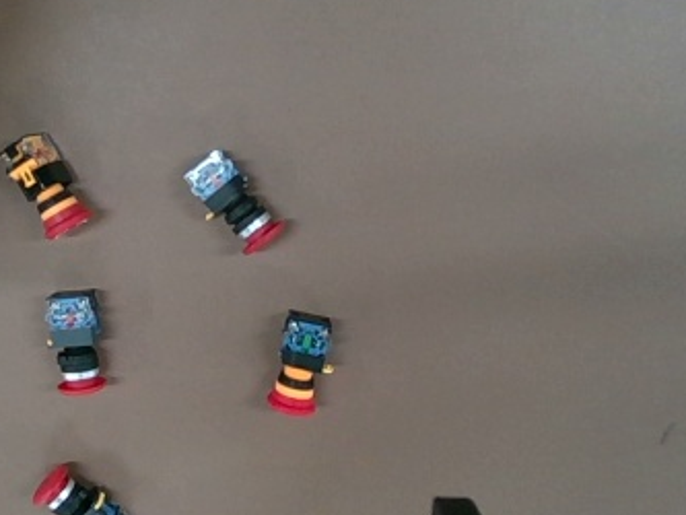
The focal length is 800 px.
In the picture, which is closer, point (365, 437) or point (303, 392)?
point (303, 392)

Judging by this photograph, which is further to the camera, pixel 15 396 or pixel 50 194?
pixel 15 396

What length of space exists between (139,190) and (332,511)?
30.7 centimetres

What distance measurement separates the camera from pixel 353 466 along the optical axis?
0.66 metres

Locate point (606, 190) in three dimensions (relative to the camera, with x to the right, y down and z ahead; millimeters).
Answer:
(198, -51, 634)

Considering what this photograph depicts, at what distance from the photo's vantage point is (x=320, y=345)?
1.994 ft

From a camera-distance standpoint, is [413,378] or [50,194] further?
[413,378]

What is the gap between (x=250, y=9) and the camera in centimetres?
58.1

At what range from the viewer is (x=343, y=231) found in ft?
2.04

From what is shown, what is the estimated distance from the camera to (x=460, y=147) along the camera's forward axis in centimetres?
61.7

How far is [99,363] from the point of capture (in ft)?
2.05

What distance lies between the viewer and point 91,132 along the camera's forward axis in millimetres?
588

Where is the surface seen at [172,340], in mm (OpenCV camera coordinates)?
(-137, 66, 625)

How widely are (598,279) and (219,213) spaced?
0.30 meters

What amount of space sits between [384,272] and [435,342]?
70mm

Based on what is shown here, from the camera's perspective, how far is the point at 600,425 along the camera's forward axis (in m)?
0.67

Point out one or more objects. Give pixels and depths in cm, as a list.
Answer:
- red push button [81, 507]: 62.7 cm

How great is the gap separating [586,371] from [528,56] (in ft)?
0.82
